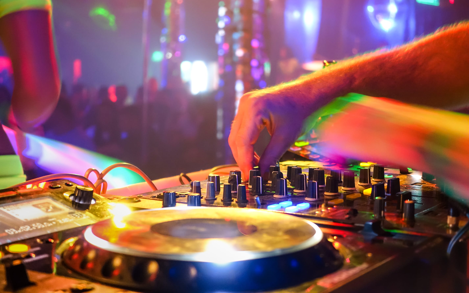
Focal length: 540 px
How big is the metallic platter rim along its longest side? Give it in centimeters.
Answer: 17.0
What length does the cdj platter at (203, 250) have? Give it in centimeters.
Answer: 20.4
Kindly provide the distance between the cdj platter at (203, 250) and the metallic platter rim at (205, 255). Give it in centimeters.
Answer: 0.7
